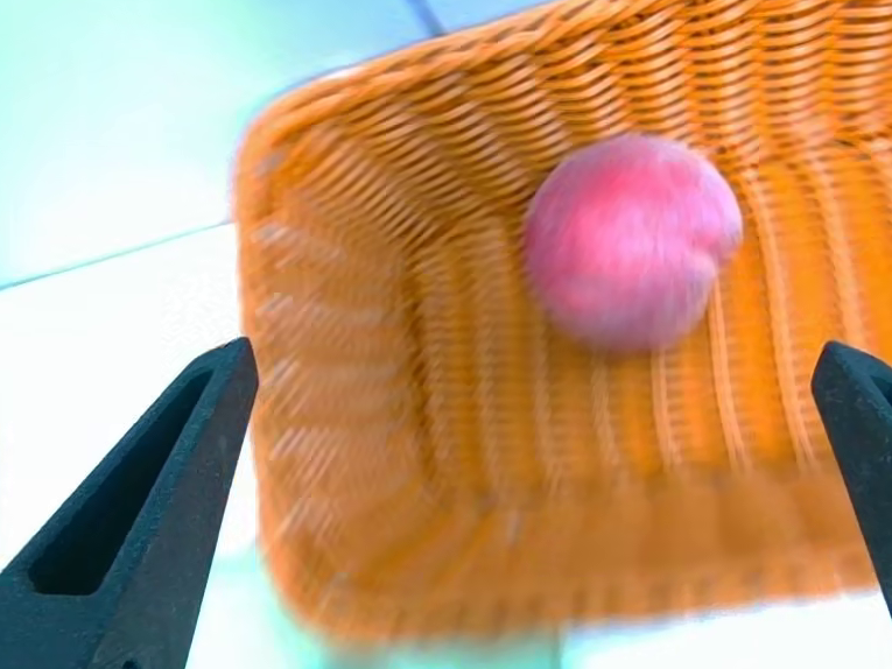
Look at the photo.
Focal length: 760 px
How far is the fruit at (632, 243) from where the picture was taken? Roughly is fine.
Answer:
Roughly 24 cm.
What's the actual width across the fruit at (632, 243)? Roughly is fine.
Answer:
Just about 7 cm.
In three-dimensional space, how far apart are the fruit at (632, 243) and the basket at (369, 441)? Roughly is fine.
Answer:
Around 13 cm.
